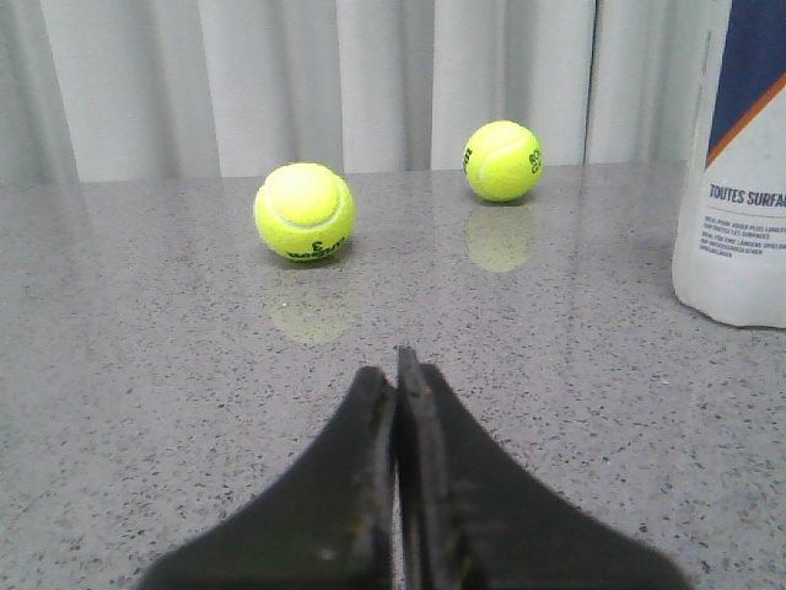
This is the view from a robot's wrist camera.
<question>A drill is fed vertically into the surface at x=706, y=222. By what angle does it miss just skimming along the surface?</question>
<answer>3°</answer>
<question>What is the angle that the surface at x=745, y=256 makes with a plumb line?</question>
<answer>2°</answer>
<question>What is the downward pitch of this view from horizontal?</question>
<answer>25°</answer>
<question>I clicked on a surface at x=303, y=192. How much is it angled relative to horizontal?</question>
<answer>46°</answer>
